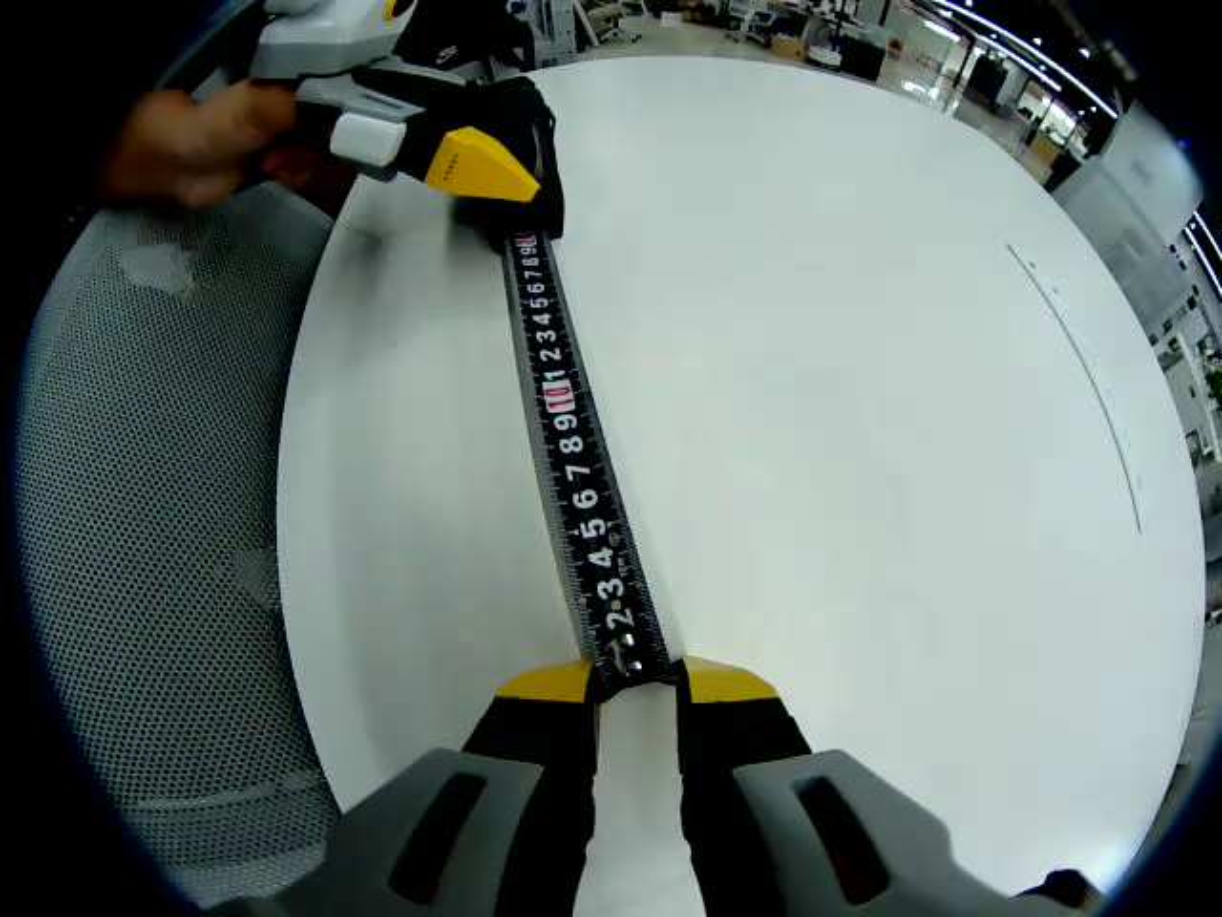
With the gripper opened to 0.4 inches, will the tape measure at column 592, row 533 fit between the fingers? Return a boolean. false
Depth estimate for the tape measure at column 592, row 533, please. Roughly 12.8 centimeters from the viewpoint.
